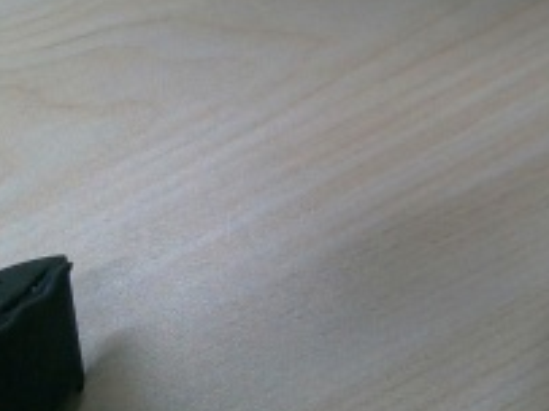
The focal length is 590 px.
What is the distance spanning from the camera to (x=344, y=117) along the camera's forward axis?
125 mm

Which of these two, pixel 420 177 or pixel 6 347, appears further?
pixel 420 177

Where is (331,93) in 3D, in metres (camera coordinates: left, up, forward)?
(-0.012, 0.024, 0.129)

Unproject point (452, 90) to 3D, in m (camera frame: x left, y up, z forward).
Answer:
(-0.039, 0.025, 0.127)

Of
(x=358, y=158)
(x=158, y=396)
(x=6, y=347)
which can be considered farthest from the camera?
(x=358, y=158)

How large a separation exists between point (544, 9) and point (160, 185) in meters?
0.098

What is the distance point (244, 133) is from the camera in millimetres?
124

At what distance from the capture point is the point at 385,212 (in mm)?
114

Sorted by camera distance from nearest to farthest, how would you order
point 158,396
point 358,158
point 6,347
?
point 6,347 → point 158,396 → point 358,158

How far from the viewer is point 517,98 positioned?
0.125 metres

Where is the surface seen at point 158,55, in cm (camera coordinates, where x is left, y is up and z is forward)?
(2.6, 3.3, 13.6)

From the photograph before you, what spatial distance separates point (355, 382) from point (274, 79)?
0.223 feet

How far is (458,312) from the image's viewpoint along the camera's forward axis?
10.3cm

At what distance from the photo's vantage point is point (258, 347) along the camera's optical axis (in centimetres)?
10.2

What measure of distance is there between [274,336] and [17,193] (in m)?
0.059

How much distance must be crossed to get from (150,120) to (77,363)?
2.15 inches

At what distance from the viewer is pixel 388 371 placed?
98 mm

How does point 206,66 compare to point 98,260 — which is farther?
point 206,66

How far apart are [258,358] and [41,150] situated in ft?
0.208

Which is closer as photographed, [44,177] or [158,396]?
[158,396]

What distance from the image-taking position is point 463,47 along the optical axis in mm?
133

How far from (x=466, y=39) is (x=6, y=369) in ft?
0.376

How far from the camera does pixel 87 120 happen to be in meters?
0.128
